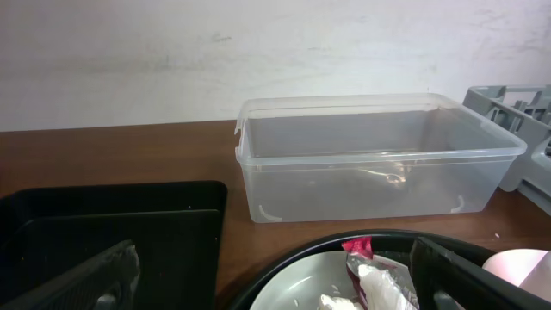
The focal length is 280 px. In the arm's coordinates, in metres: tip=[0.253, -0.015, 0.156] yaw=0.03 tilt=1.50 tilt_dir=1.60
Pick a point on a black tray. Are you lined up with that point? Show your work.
Black tray: at (64, 223)
Where the gripper would land if lowered straight down: below the picture
Gap right in the picture ~ -0.267 m
Gap up in the picture ~ 0.192 m
Picture right, in the arm's axes = (cos(yaw), sin(yaw)) = (cos(0.03), sin(0.03)) = (1.000, 0.030)
Picture up, in the arm's axes = (-sin(yaw), cos(yaw)) = (-0.030, 1.000)
Move = gap right * picture right + gap up * picture up = -0.267 * (1.000, 0.030) + 0.192 * (-0.030, 1.000) = (-0.273, 0.184) m
New position = tip + move = (0.253, -0.015) + (-0.273, 0.184) = (-0.020, 0.169) m
Length of the move = sqrt((-0.273)**2 + 0.184**2) = 0.329 m
Lined up (within 0.02 m)? 0.329 >= 0.02, so no
